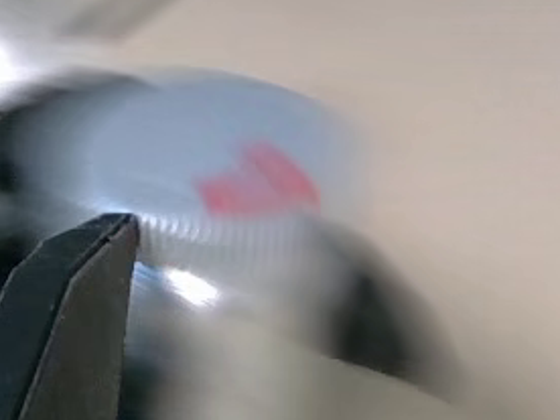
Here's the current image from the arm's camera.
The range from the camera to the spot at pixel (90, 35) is 57.2 centimeters.
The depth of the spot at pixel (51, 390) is 8.7 centimeters.
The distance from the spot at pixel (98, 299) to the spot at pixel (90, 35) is 49.8 centimeters.
